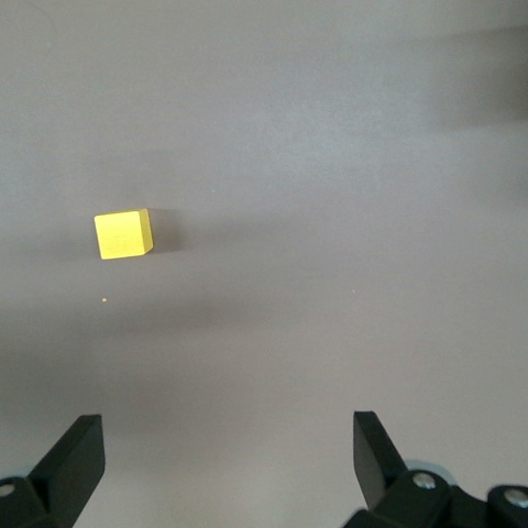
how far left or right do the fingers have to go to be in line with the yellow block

Approximately 13.1 cm to the left.

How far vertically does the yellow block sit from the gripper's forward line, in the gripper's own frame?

Shift 6.2 cm up to line up.

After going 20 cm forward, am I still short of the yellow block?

yes

